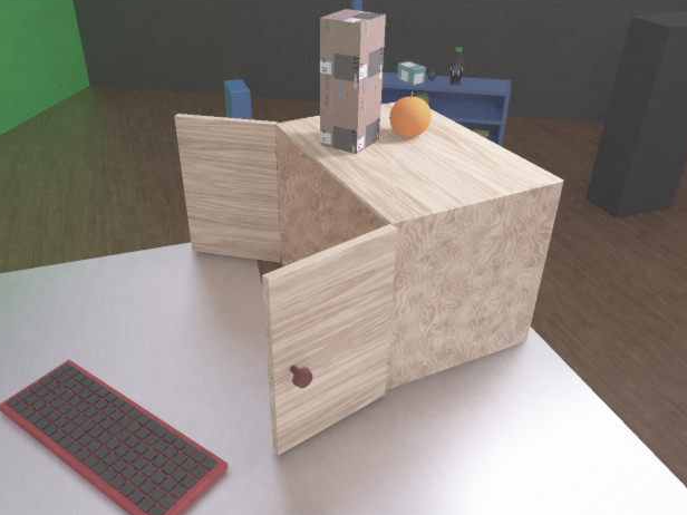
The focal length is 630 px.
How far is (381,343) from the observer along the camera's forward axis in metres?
0.91

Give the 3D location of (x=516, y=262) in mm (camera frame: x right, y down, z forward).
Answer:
(263, 8, 984)

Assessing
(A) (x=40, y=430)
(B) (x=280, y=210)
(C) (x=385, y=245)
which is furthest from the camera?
(B) (x=280, y=210)

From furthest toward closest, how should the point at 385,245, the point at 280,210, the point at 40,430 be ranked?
the point at 280,210 > the point at 40,430 > the point at 385,245

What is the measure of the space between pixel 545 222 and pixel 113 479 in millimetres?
717

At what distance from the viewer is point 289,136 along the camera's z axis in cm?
108.3

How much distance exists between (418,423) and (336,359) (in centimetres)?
17.8

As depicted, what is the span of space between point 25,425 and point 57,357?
16.5 cm

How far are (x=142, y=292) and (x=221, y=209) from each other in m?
0.23

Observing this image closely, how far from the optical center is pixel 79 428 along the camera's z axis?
88.8 centimetres

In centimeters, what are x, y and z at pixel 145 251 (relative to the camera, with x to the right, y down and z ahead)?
(-42.5, -1.3, 132.2)

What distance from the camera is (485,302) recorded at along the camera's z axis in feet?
3.27

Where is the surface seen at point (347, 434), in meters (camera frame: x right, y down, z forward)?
(0.005, 0.257, 0.916)

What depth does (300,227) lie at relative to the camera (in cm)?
126.3

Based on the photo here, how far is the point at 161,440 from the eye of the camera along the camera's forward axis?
2.857ft

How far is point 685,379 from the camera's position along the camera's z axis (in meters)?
2.29

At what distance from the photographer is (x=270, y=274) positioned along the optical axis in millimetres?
723

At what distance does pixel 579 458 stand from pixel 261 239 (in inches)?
27.25

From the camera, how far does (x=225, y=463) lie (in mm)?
848

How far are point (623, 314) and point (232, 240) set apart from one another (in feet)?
6.21

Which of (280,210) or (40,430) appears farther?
(280,210)
